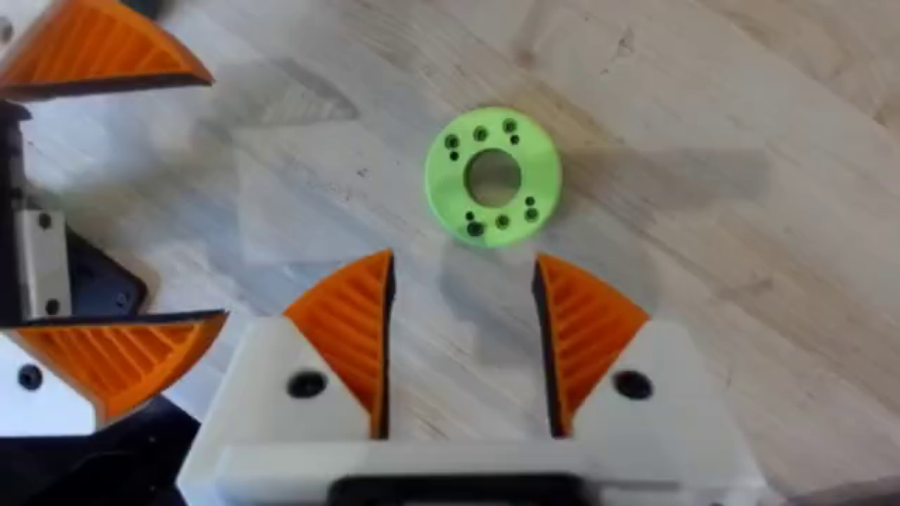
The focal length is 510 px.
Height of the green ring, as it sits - 22 mm
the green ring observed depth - 327 mm
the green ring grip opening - 87 mm
